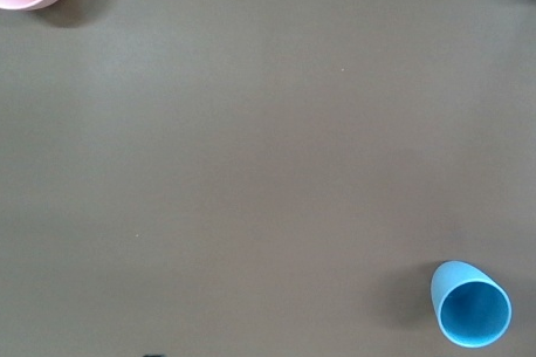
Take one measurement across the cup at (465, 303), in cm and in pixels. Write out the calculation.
Actual size: about 10.8 cm
Edge pixels: (434, 272), (498, 337)
Size in the image = sqrt((498 - 434)^2 + (337 - 272)^2) = 91 px
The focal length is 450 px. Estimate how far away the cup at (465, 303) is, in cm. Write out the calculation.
Distance = focal length * actual size / size in the image = 450 * 10.8 / 91 = 53.4 cm
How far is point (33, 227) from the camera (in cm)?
59.1
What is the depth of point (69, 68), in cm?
55.2
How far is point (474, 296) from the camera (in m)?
0.561
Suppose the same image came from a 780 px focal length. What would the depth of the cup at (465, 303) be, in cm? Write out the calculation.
Distance = focal length * actual size / size in the image = 780 * 10.8 / 91 = 92.6 cm
